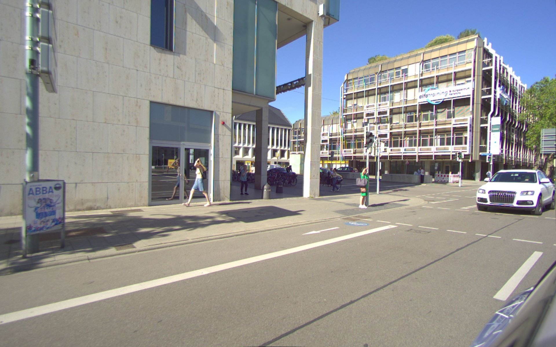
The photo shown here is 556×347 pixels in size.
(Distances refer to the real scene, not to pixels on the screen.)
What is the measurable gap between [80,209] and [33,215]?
4075mm

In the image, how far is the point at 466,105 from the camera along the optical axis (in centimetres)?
4308

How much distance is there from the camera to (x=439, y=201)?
561 inches

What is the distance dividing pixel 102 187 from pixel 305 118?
1015cm

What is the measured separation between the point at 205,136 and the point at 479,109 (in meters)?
45.2

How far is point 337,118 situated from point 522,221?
5716cm

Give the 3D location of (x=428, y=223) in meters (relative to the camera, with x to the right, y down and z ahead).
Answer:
(4.55, 1.50, 8.45)

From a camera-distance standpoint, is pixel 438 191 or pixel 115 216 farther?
pixel 438 191

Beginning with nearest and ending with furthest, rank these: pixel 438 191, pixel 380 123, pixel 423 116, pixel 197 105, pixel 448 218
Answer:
pixel 448 218 < pixel 197 105 < pixel 438 191 < pixel 423 116 < pixel 380 123

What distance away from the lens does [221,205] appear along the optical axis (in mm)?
10601

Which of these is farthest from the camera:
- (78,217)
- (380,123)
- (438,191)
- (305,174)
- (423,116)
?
(380,123)

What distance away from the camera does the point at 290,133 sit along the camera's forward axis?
73638 mm

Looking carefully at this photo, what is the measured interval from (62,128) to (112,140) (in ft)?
4.27

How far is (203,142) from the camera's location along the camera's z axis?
449 inches

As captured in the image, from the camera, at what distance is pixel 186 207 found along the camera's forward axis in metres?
9.86

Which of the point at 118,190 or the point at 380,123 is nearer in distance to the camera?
the point at 118,190

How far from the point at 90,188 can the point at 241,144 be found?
224 feet

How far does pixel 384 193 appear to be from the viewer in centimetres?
1860

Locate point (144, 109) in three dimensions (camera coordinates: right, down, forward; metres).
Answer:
(-4.42, -2.00, 9.83)

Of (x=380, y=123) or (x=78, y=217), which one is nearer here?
(x=78, y=217)

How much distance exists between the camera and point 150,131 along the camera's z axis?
10.1 meters

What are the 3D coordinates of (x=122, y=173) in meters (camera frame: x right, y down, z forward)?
(-4.98, 0.11, 9.46)

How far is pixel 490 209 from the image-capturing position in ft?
37.3
